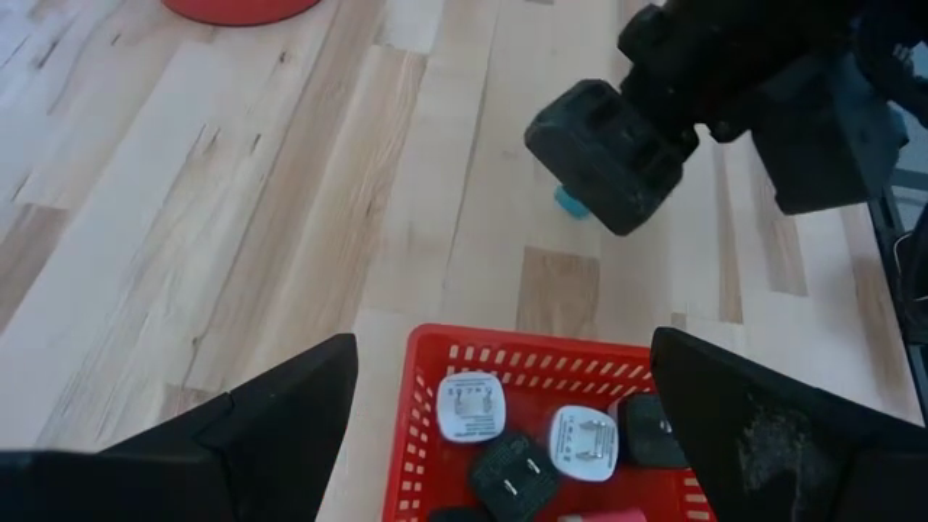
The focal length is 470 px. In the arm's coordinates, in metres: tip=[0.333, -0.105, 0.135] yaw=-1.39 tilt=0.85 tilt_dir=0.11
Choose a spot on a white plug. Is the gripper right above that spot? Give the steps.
White plug: at (471, 400)
Going straight down, the gripper lands at: (471, 427)
Offset right in the picture ≈ 0.000 m
Offset up in the picture ≈ 0.011 m
Picture right, in the arm's axes = (cos(yaw), sin(yaw)) = (cos(-1.39), sin(-1.39)) = (0.180, -0.984)
Picture up, in the arm's axes = (-sin(yaw), cos(yaw)) = (0.984, 0.180)
Move = offset right * picture right + offset up * picture up = 0.000 * (0.180, -0.984) + 0.011 * (0.984, 0.180) = (0.011, 0.002) m
Goal = tip + move = (0.333, -0.105) + (0.011, 0.002) = (0.344, -0.103) m
Distance to move = sqrt(0.011^2 + 0.002^2) = 0.011 m
Lined up (within 0.02 m)? 0.011 < 0.02, so yes
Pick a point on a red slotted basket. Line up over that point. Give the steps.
Red slotted basket: at (556, 371)
Going straight down, the gripper lands at: (471, 427)
Offset right in the picture ≈ 0.039 m
Offset up in the picture ≈ 0.025 m
Picture right, in the arm's axes = (cos(yaw), sin(yaw)) = (cos(-1.39), sin(-1.39)) = (0.180, -0.984)
Picture up, in the arm's axes = (-sin(yaw), cos(yaw)) = (0.984, 0.180)
Move = offset right * picture right + offset up * picture up = 0.039 * (0.180, -0.984) + 0.025 * (0.984, 0.180) = (0.032, -0.034) m
Goal = tip + move = (0.333, -0.105) + (0.032, -0.034) = (0.365, -0.139) m
Distance to move = sqrt(0.032^2 + (-0.034)^2) = 0.047 m
Lined up before moving (within 0.02 m)? 0.047 >= 0.02, so no
